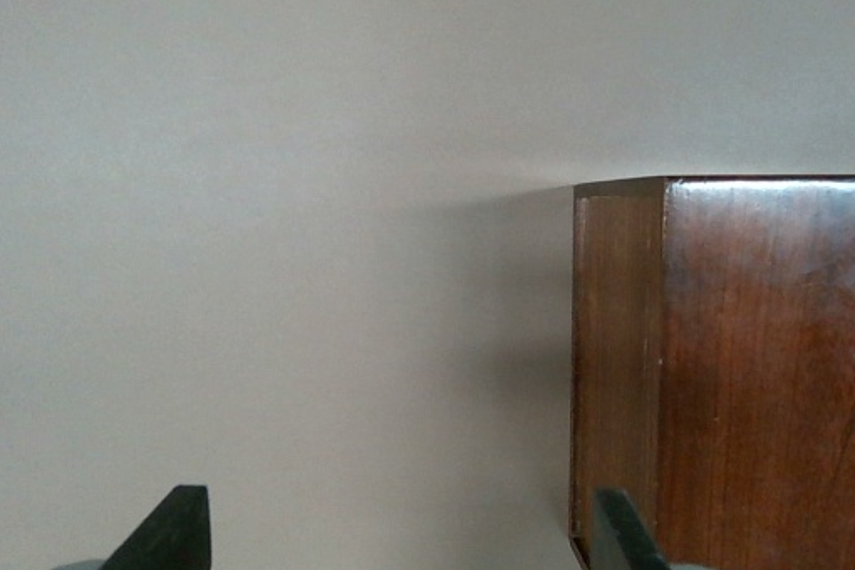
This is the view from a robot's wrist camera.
> What vertical jog, in the end effector's frame, puts the fingertips in line with the block?
Go 1.0 cm up.
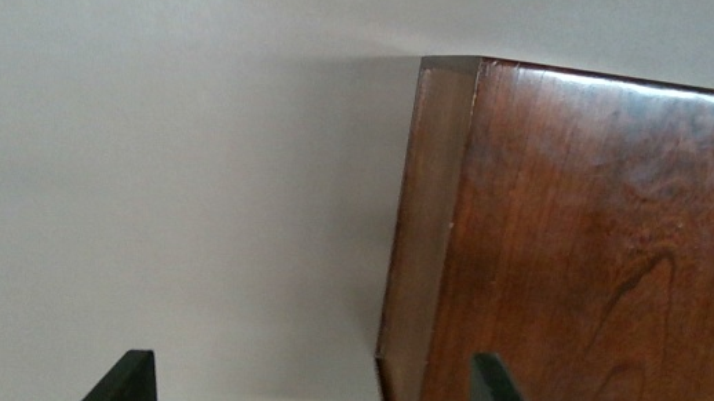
> What vertical jog, in the end effector's frame, puts the fingertips in line with the block?
Go 0.5 cm up.
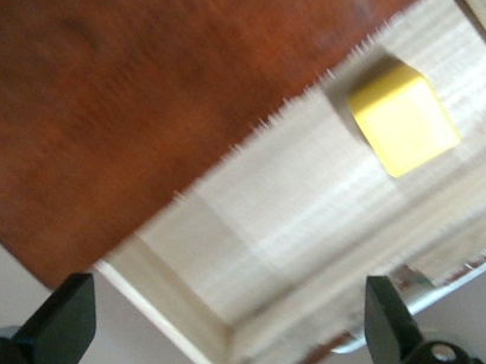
> What vertical jog, in the end effector's frame, puts the fingertips in line with the yellow block?
Go 5.9 cm up.
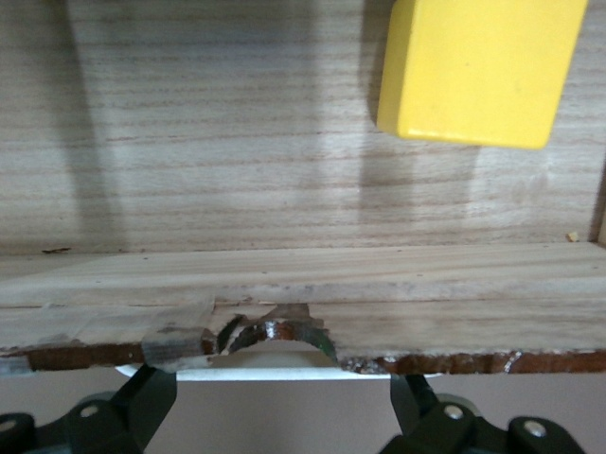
> What vertical jog, in the end effector's frame, puts the fingertips in line with the yellow block?
Go 11.6 cm up.
